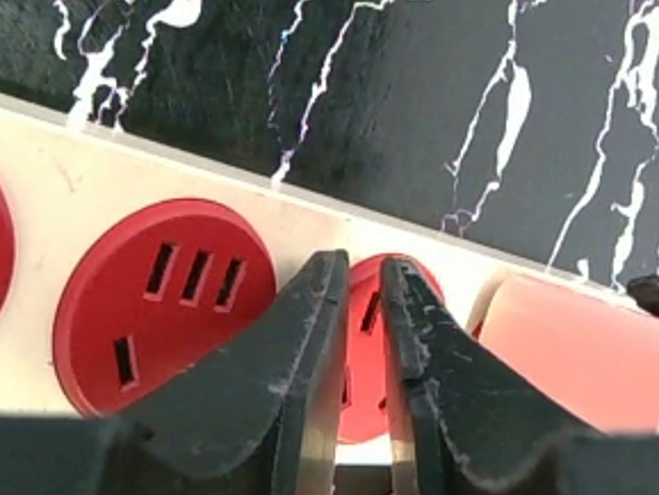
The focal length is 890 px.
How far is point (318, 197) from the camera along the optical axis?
0.186 metres

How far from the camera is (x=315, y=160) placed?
183 millimetres

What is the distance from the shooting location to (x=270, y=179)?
0.177m

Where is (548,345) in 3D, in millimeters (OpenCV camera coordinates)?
(42, 18, 170)

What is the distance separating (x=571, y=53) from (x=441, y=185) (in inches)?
2.12

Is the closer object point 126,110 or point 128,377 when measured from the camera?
point 128,377

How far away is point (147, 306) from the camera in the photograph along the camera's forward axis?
0.127 meters

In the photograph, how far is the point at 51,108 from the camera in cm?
14.5

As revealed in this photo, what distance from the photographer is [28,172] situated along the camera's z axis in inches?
4.46

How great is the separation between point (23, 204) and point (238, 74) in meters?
0.062

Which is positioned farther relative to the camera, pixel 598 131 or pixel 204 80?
pixel 598 131

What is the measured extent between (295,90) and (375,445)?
0.234 feet

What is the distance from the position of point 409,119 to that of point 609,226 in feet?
0.313

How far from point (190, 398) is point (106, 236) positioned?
0.137ft

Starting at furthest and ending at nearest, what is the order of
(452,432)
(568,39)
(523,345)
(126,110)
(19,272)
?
1. (568,39)
2. (523,345)
3. (126,110)
4. (19,272)
5. (452,432)

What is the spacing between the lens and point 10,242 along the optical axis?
11.2 cm

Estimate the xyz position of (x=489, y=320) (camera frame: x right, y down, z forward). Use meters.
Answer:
(0.033, 0.015, 0.182)

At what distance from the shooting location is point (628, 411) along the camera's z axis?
0.510ft

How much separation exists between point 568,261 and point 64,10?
16.3cm

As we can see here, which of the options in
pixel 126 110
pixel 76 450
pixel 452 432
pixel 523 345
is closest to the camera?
pixel 76 450

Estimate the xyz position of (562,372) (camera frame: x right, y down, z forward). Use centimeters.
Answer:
(4.3, 2.3, 16.6)

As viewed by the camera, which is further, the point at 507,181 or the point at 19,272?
the point at 507,181

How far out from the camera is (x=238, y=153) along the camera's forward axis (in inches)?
6.71
